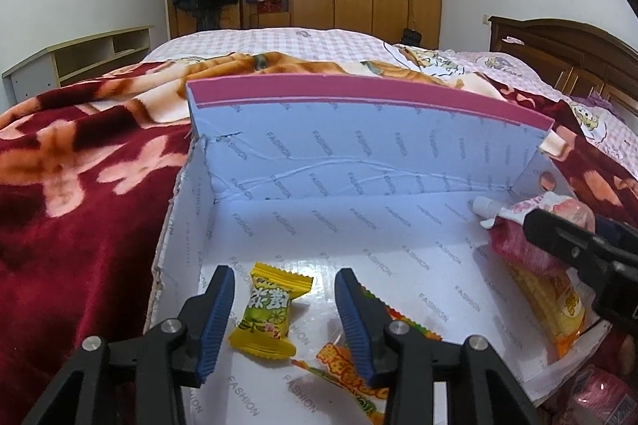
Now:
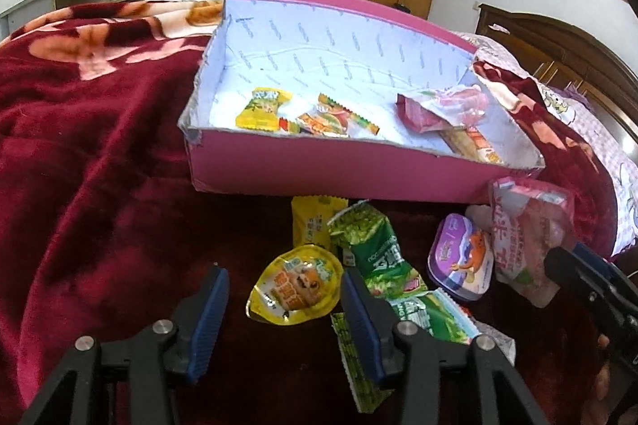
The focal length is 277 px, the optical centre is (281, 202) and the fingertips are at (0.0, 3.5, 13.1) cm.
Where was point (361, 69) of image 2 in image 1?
[407, 179]
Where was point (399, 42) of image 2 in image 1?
[461, 136]
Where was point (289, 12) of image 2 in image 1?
[296, 117]
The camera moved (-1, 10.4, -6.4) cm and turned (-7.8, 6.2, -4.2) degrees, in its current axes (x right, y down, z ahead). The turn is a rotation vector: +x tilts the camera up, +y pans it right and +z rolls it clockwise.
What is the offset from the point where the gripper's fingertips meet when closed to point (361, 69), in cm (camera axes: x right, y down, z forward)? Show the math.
Match in image 1: (407, 179)
Lens distortion: too large to triangulate
Depth ≈ 26.0 cm
Right of the camera ≈ 8.4 cm
Down from the camera ≈ -14.2 cm
Offset = (right, down, depth) - fingertips = (8.4, -14.2, 26.0) - (0.0, 3.5, 13.1) = (8.4, -17.7, 12.9) cm
If I closed now, would that point be between the fingertips? no
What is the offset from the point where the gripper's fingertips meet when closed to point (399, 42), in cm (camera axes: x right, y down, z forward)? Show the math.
Match in image 1: (461, 136)
Lens distortion: too large to triangulate
Depth ≈ 22.9 cm
Right of the camera ≈ 12.1 cm
Down from the camera ≈ -16.4 cm
Offset = (right, down, depth) - fingertips = (12.1, -16.4, 22.9) - (0.0, 3.5, 13.1) = (12.1, -19.9, 9.8) cm
If I closed now, would that point be between the fingertips? no
